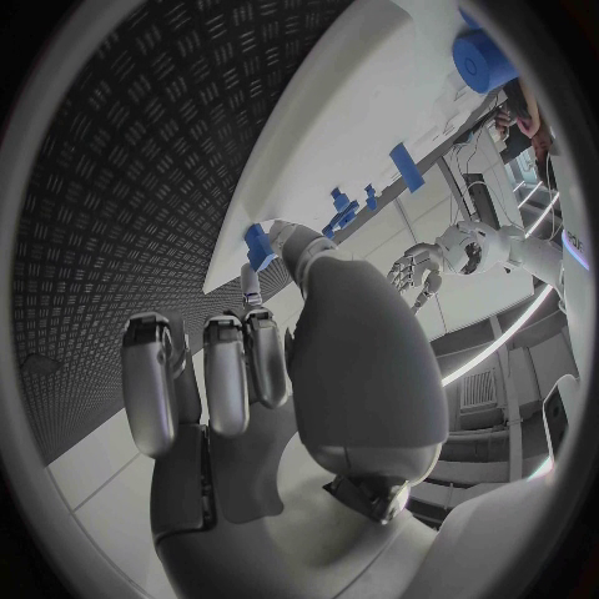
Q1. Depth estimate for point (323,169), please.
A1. It's 9.0 centimetres away.

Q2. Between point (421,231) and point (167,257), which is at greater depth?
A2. Point (421,231) is deeper.

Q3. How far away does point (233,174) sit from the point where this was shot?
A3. About 7.5 centimetres.

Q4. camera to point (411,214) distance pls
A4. That's 122.3 centimetres.

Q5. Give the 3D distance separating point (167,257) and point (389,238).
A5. Estimated: 174.2 centimetres.

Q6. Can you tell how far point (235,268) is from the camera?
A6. Close to 17.3 centimetres.

